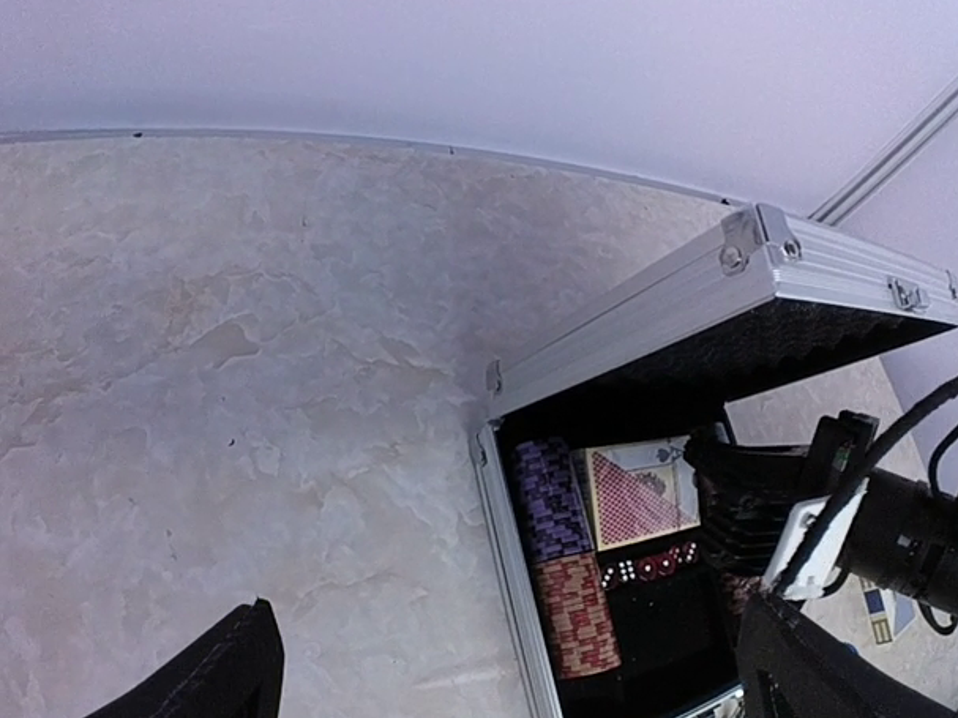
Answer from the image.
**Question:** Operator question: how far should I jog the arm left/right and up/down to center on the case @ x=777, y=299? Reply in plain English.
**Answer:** That's 8.1 centimetres right and 3.7 centimetres up.

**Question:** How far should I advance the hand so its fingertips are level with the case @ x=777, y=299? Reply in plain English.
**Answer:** Still 8.2 centimetres.

